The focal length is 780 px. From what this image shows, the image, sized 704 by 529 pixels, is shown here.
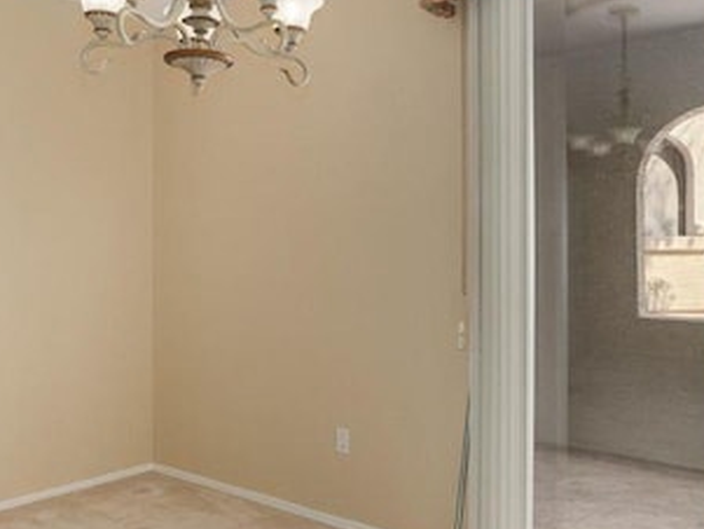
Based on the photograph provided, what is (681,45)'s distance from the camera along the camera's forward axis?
286cm

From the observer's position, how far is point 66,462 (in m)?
4.34

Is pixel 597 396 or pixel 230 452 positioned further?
pixel 230 452

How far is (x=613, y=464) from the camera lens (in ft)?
10.1

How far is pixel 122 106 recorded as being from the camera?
15.0 feet

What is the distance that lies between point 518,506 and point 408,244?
1203mm

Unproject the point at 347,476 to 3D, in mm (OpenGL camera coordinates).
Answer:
(-23, -1017, -3775)

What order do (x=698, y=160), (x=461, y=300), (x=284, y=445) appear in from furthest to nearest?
(x=284, y=445) > (x=461, y=300) > (x=698, y=160)

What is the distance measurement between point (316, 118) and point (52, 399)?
210cm

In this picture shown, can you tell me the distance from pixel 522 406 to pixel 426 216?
92cm

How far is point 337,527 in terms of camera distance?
12.3 feet

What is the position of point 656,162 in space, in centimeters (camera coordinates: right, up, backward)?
(114, 38, -292)

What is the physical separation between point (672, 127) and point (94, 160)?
3085 mm

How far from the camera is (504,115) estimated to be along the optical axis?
3.09 m

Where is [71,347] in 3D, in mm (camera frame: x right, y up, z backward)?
(-1565, -462, -4359)

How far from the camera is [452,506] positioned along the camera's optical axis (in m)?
3.38

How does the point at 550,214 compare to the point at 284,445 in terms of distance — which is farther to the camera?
the point at 284,445

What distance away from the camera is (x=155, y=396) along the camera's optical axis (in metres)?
4.75

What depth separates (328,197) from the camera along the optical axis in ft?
12.6

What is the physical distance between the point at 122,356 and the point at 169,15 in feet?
9.82

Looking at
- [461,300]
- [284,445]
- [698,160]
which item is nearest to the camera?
[698,160]

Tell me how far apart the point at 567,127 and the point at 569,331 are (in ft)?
2.70
